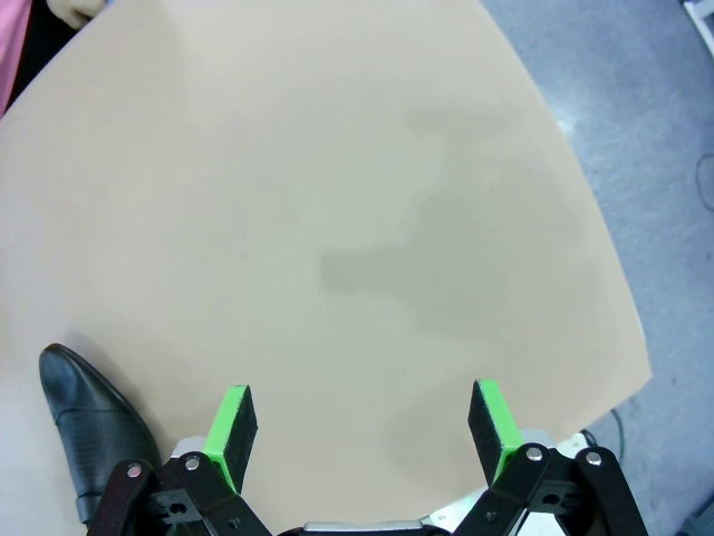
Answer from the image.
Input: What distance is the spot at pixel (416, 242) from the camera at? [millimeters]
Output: Approx. 310 millimeters.
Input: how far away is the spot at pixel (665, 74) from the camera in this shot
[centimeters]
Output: Approx. 106.4 centimeters.
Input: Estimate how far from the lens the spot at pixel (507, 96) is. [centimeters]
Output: Approx. 28.8 centimeters.
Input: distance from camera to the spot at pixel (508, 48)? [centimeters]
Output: Approx. 28.0 centimeters.
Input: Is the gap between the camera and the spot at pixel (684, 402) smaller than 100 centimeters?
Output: No.
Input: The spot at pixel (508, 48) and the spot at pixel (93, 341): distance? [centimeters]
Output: Approx. 45.8 centimeters.
